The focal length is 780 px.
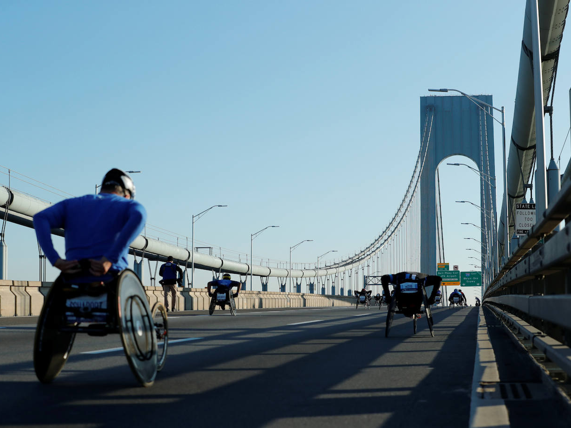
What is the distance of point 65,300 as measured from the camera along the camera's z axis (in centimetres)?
475

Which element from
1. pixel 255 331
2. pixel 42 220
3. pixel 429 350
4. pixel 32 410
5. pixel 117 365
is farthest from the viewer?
pixel 255 331

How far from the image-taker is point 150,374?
4.95 metres

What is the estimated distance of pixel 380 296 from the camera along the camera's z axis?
1338 inches

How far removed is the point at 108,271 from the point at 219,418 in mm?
1326

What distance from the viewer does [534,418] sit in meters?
3.81

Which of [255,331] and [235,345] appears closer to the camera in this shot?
[235,345]

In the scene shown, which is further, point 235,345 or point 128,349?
point 235,345

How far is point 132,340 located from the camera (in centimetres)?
464

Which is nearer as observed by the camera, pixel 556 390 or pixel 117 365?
pixel 556 390

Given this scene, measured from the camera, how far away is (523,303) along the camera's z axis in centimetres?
704

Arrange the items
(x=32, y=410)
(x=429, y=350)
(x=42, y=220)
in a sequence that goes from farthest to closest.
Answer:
(x=429, y=350) → (x=42, y=220) → (x=32, y=410)

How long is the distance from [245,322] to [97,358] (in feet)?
28.4

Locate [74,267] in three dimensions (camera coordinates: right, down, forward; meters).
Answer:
(-1.25, 0.32, 4.61)

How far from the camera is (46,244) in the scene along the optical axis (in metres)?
4.68

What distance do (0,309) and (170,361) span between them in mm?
14181

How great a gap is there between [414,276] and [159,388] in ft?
25.9

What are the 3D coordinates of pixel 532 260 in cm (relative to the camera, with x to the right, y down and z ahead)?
(210, 40, 663)

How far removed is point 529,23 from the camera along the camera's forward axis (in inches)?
843

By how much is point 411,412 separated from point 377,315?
1869 centimetres

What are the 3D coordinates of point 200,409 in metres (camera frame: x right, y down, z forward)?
(-0.45, 1.04, 4.12)

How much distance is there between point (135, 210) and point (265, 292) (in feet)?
149

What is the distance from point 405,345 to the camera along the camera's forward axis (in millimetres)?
9217
